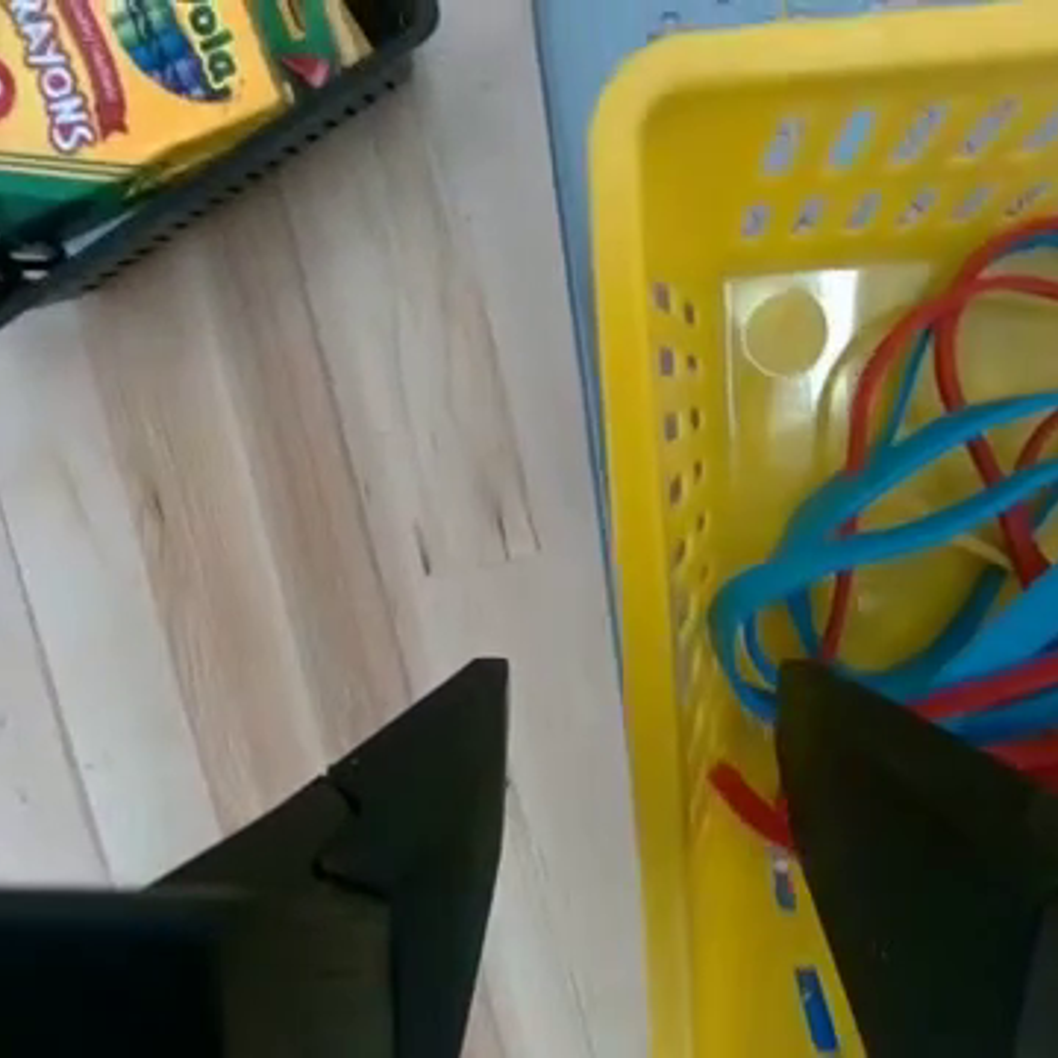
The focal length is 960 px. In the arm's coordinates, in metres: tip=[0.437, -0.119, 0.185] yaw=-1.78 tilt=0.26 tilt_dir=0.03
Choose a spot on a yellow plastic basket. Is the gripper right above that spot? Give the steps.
Yellow plastic basket: at (648, 442)
Where the gripper would land: (650, 696)
Error right in the image ≈ -0.001 m
Error up in the image ≈ 0.028 m
Image right, in the arm's axes = (cos(yaw), sin(yaw)) = (cos(-1.78), sin(-1.78)) = (-0.208, -0.978)
Image up, in the arm's axes = (-sin(yaw), cos(yaw)) = (0.978, -0.208)
Move = error right × image right + error up × image up = -0.001 × (-0.208, -0.978) + 0.028 × (0.978, -0.208) = (0.028, -0.005) m
Target = tip + move = (0.437, -0.119) + (0.028, -0.005) = (0.465, -0.124) m
Distance to move = √(0.028² + (-0.005)²) = 0.028 m
Lined up (within 0.02 m)? 0.028 ≥ 0.02, so no
